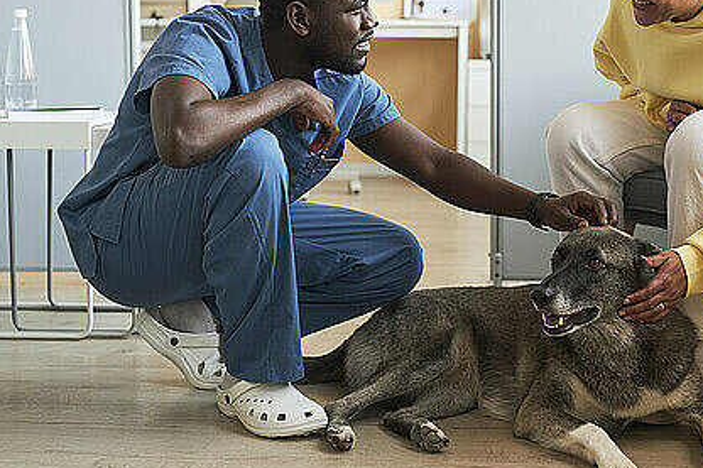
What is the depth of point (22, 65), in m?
2.973
